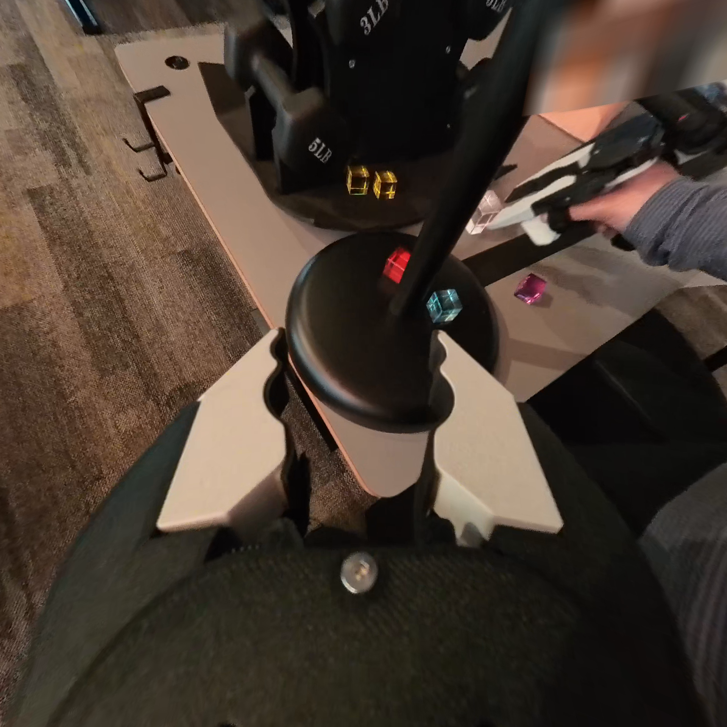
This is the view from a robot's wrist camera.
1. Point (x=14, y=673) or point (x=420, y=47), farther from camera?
point (x=14, y=673)
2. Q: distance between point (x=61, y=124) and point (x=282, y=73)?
about 1680 millimeters
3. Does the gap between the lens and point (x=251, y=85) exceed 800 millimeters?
no
